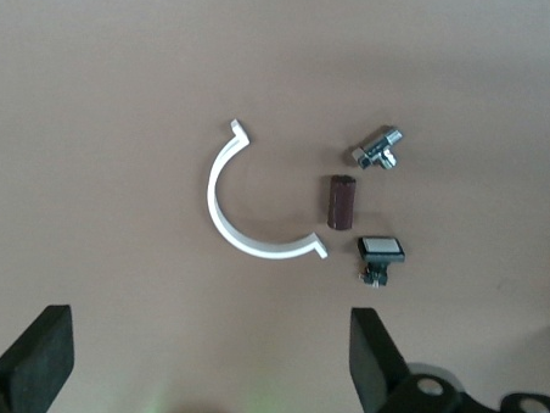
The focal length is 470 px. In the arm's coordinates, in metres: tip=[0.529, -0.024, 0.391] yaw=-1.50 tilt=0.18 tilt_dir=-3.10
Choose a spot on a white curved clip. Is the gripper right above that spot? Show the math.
White curved clip: pixel (308, 244)
Where the gripper would land: (233, 117)
Gap right in the image ~ 0.089 m
Gap up in the image ~ -0.158 m
Image right, in the arm's axes = (cos(yaw), sin(yaw)) = (cos(-1.50), sin(-1.50)) = (0.071, -0.997)
Image up, in the arm's axes = (-sin(yaw), cos(yaw)) = (0.997, 0.071)
Move = gap right * image right + gap up * image up = 0.089 * (0.071, -0.997) + (-0.158) * (0.997, 0.071) = (-0.151, -0.100) m
New position = tip + move = (0.529, -0.024) + (-0.151, -0.100) = (0.378, -0.124) m
Distance to move = sqrt((-0.151)**2 + (-0.100)**2) = 0.181 m
Lined up (within 0.02 m)? 0.181 >= 0.02, so no
